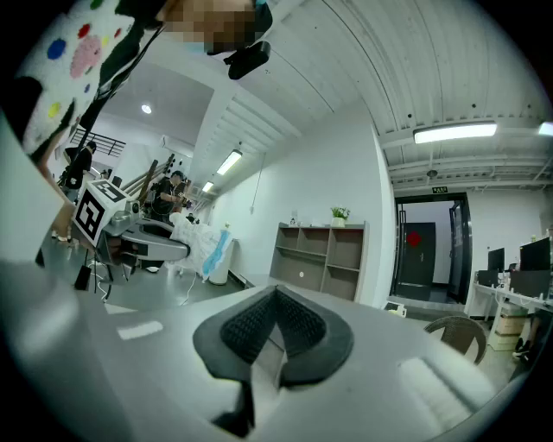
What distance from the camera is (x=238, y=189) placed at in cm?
318.4

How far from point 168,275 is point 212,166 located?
3019 mm

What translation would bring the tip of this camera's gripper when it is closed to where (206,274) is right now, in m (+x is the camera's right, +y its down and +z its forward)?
(-0.099, 0.032, 0.073)

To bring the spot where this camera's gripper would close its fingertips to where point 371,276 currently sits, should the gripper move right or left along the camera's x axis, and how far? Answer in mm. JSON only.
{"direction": "right", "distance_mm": 666}

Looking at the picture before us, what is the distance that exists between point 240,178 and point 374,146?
301.8cm

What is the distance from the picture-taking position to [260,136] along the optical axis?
2.186 meters

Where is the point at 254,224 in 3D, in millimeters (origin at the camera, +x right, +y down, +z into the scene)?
(-345, 93, 2129)

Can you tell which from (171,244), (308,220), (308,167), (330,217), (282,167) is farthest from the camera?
(282,167)

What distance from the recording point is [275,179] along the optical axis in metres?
2.007

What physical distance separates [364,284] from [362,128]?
1.456 m

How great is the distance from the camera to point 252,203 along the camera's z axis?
7.783 feet

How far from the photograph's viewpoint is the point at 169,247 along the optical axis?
154 mm

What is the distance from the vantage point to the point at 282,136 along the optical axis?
2118 millimetres

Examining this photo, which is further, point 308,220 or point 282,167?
point 282,167

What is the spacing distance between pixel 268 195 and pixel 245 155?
1.448m

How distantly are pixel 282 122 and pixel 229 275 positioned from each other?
2.775 m

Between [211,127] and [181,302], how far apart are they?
258.4 cm

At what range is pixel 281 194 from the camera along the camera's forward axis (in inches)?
70.30

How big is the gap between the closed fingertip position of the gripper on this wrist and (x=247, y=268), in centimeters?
202.2

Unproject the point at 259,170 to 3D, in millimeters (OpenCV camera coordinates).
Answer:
(-318, -988, 2535)

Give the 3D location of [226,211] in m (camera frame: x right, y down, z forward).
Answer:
(-1.311, -0.197, 3.395)

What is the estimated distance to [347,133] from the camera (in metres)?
1.167

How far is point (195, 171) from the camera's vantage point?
336.7 cm

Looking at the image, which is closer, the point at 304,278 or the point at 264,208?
the point at 304,278

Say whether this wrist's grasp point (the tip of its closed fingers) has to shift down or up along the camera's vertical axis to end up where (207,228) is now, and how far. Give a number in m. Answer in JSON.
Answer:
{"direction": "up", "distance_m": 0.039}

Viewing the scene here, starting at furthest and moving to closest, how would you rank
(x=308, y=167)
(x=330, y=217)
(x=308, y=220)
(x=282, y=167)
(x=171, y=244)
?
1. (x=282, y=167)
2. (x=308, y=167)
3. (x=308, y=220)
4. (x=330, y=217)
5. (x=171, y=244)

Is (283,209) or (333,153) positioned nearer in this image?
(333,153)
